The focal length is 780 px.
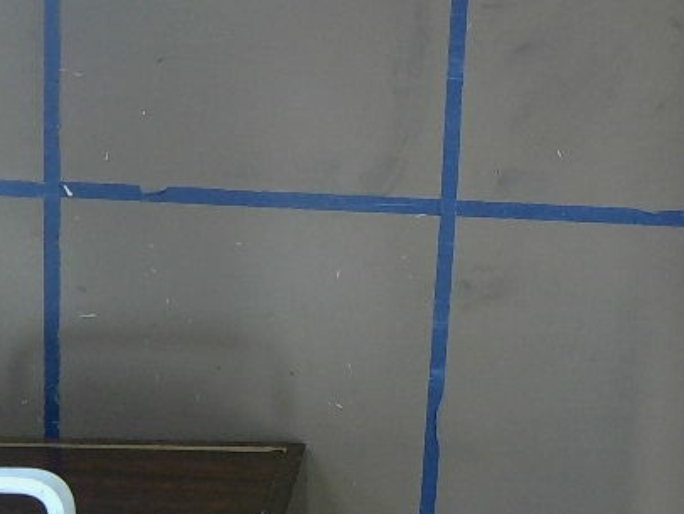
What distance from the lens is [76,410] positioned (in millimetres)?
500

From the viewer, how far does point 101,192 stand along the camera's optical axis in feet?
1.607

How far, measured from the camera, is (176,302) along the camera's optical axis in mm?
492

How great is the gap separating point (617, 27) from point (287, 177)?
0.709 ft

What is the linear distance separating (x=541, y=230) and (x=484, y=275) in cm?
4.5

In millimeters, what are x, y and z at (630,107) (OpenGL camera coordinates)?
(174, 90, -472)

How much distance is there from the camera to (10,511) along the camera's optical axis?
1.241 feet

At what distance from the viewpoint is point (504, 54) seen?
1.553 ft

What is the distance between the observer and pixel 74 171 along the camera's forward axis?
489mm

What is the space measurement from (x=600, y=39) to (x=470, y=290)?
168mm

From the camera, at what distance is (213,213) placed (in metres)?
0.487

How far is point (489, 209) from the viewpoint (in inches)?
18.90

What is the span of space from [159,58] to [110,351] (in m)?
0.183

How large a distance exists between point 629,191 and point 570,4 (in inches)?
4.59

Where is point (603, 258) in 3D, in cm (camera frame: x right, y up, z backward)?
(16.2, -0.1, -47.9)

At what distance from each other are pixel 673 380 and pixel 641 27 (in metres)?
0.216

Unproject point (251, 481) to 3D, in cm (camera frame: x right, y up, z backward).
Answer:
(-5.0, -12.4, -42.8)

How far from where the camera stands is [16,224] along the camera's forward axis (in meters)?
0.493
